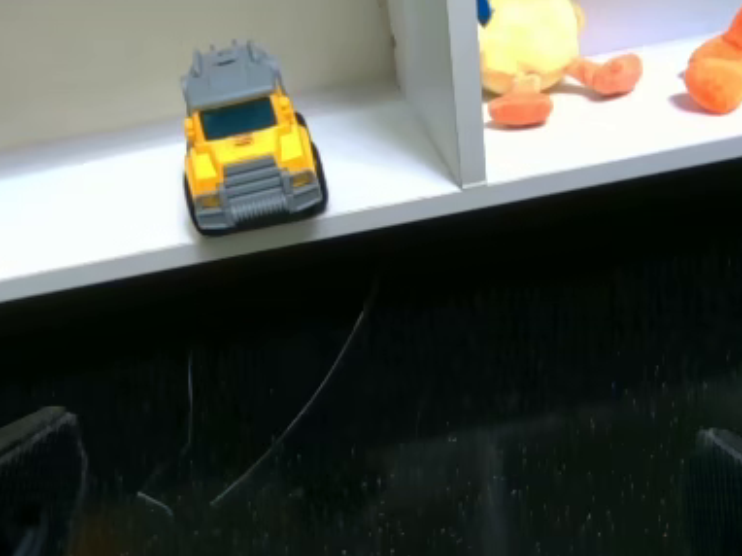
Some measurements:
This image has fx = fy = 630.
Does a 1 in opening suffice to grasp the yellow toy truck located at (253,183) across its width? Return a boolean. false
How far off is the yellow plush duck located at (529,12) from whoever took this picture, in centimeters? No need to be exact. roughly 34 cm
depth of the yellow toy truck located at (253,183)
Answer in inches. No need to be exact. roughly 10 in
